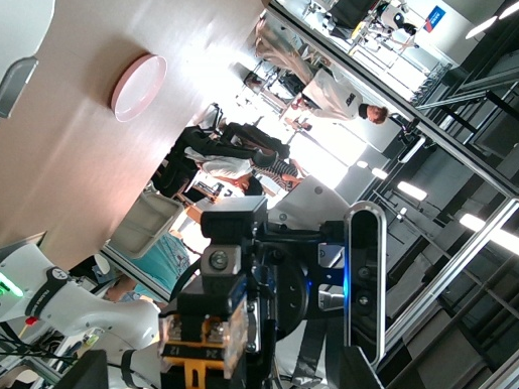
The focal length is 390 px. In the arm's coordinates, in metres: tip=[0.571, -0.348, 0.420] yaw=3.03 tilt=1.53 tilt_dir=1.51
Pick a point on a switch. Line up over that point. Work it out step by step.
Switch: pixel (209, 348)
Going straight down, the gripper lands: left of the image
Gap right in the image ~ -0.015 m (as if seen from straight overhead; perspective puts the point's pixel right of the landing spot)
Gap up in the image ~ -0.031 m
Image right, in the arm's axes = (cos(yaw), sin(yaw)) = (cos(3.03), sin(3.03)) = (-0.994, 0.111)
Image up, in the arm's axes = (-sin(yaw), cos(yaw)) = (-0.111, -0.994)
Move = gap right * image right + gap up * image up = -0.015 * (-0.994, 0.111) + (-0.031) * (-0.111, -0.994) = (0.018, 0.029) m
Target = tip + move = (0.571, -0.348) + (0.018, 0.029) = (0.589, -0.319) m
Distance to move = sqrt(0.018**2 + 0.029**2) = 0.034 m
Lined up already (within 0.02 m)? 0.034 >= 0.02, so no
